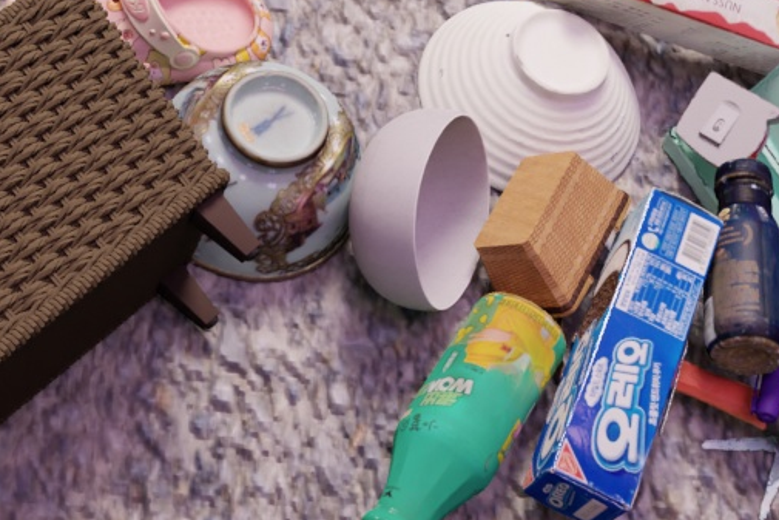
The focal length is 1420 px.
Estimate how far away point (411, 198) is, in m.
0.920
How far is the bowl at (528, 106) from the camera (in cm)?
105.4
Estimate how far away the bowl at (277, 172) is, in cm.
96.2
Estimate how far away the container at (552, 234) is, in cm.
98.0
